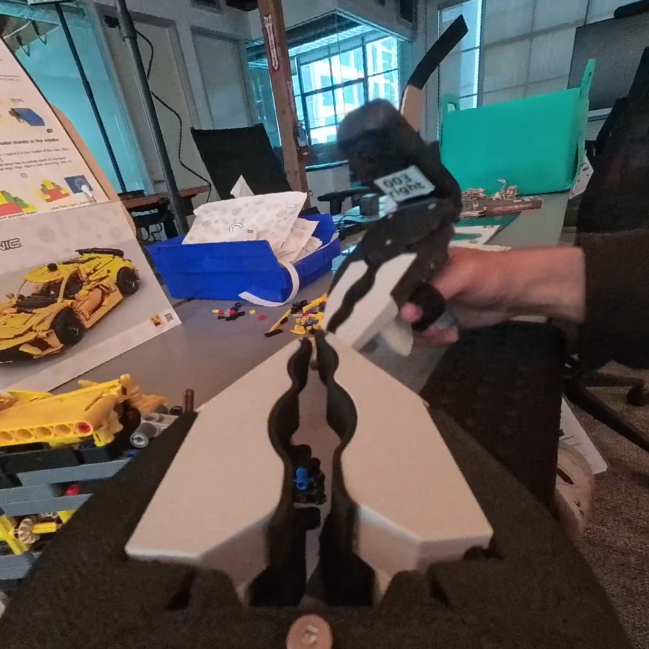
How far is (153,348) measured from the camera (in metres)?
0.53

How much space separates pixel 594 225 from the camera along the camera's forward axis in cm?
118.0

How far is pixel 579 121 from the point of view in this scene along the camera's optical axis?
3.973ft

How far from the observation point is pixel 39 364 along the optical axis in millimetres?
447

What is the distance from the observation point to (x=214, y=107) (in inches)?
213.01

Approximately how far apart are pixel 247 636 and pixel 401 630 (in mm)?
20

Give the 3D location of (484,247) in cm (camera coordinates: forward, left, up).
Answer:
(76.1, -30.5, 13.4)

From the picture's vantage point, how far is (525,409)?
0.881 feet

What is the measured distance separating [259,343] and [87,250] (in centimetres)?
26.2

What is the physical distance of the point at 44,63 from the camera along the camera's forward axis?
12.613 ft

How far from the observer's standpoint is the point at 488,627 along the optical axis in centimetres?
4.6

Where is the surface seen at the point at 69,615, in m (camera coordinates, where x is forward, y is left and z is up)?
(0.049, 0.037, -0.043)

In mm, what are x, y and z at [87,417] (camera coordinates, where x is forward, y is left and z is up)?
(145, 93, -38)

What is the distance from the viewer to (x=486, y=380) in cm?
30.7
